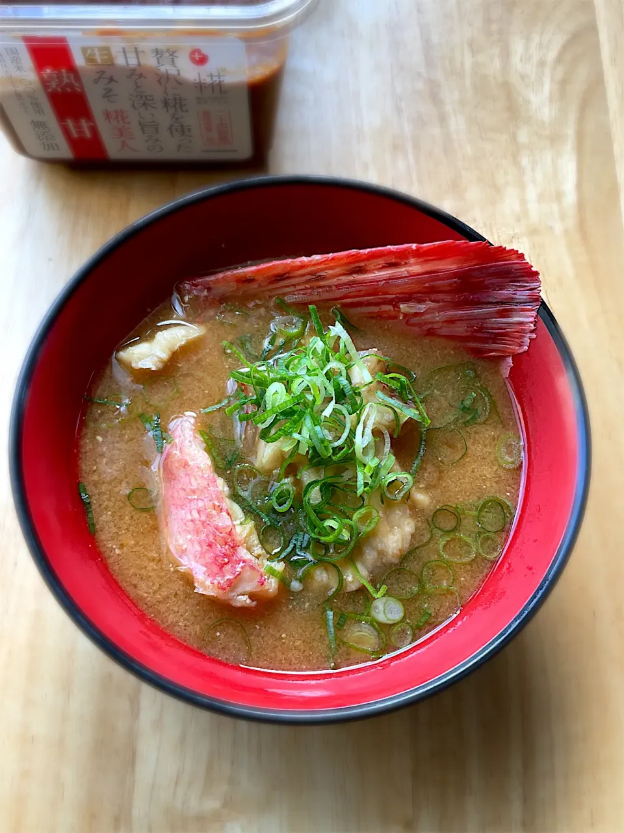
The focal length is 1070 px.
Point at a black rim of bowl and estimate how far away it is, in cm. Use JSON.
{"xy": [293, 713], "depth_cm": 22.3}
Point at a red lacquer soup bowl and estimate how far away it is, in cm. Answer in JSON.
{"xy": [144, 289], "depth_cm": 26.8}
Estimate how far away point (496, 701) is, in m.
0.258
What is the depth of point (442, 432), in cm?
26.6
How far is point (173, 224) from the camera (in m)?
0.256
